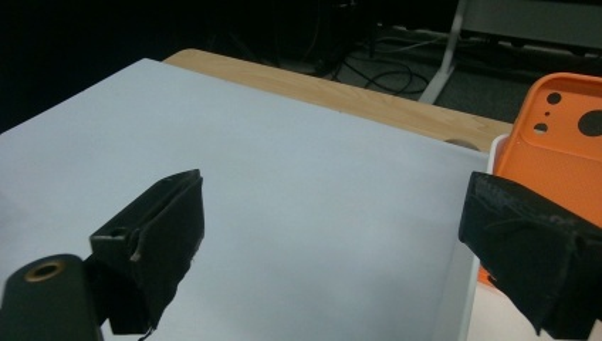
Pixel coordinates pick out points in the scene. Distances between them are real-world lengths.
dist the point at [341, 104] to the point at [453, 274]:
11.6 inches
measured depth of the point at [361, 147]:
14.1 inches
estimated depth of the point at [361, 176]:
12.8 inches
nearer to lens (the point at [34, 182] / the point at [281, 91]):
The point at [34, 182]
